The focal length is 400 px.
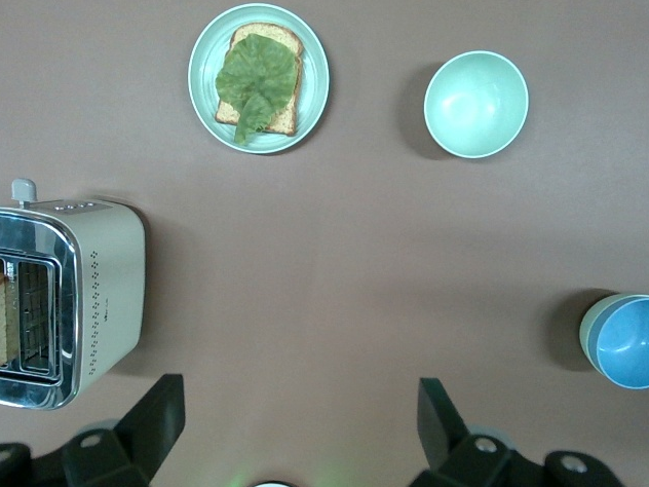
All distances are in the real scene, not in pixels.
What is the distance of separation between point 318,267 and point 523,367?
368mm

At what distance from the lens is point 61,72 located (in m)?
0.593

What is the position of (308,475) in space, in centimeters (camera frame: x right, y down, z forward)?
(-2.8, 40.8, 69.1)

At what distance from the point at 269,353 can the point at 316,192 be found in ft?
0.905

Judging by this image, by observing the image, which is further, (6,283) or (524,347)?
(524,347)

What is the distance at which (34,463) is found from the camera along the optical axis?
102mm

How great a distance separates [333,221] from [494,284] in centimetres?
26.9

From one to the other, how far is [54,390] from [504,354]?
64.3 cm

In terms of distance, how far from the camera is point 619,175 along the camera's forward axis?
576 mm

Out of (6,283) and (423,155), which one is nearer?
(6,283)

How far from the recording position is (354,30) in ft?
1.844

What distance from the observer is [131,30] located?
22.73 inches

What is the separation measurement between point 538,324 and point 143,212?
648 mm

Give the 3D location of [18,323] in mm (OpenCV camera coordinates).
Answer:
(-371, 97, 480)

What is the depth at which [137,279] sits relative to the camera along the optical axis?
1.975ft

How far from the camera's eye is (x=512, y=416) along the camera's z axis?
2.133 feet

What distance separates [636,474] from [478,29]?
0.756m

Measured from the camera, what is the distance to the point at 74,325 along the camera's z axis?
18.66 inches

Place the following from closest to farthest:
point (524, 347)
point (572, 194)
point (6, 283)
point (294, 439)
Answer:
point (6, 283) < point (572, 194) < point (524, 347) < point (294, 439)

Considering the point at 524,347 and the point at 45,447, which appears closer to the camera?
the point at 524,347

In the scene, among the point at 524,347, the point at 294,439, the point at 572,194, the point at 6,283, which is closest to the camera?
the point at 6,283

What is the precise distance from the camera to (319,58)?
55.3 centimetres

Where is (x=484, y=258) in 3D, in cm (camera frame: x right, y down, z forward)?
(24.5, 2.3, 60.8)
